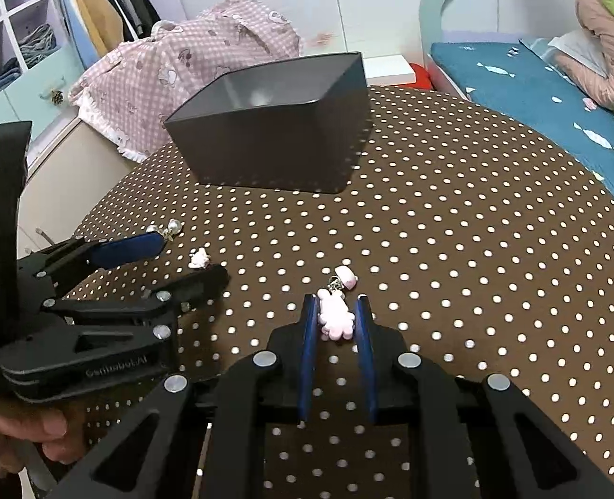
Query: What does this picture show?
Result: It shows two black grippers over a brown polka-dot surface holding small charms, with a dark open-topped box behind them.
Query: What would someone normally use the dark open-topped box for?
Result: It is normally used for holding or storing things.
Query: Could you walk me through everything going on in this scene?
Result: A black gripper reaches over a brown surface with white polka dots, with a small pale pink charm between its jaw tips. Another black gripper is at the left with part of a hand below it, and a couple of other small pale items lie nearby. Behind them are a dark open box, a pink patterned cloth with a ruffled edge, and what looks like a bed with blue bedding.
Query: Compute the norm of the vector from the point near (333, 316) to the point at (278, 228). I need it in inches. Round it. Number only.
Result: 3
Query: Which one's nearer, the point at (466, 7) or the point near (333, 316)?
Result: point near (333, 316)
